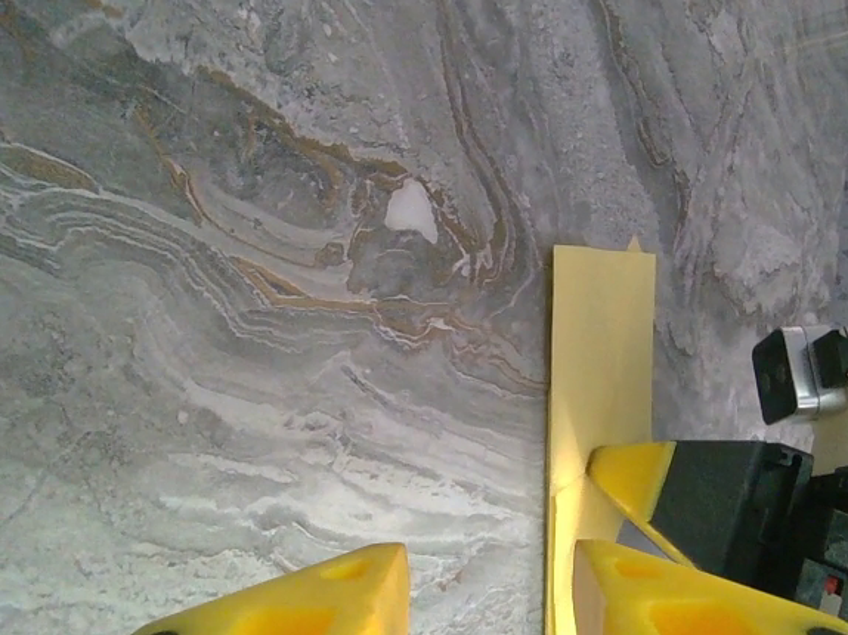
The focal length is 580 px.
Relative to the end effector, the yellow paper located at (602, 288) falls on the right.
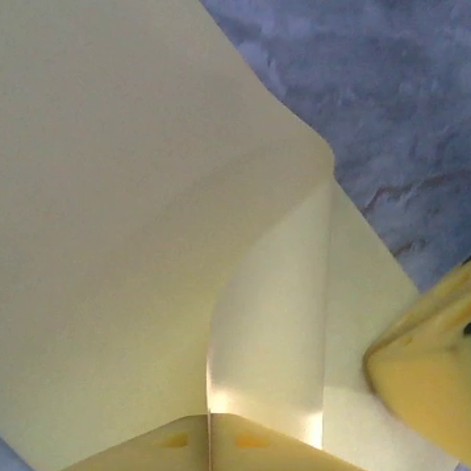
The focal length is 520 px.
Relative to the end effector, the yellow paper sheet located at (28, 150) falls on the left.
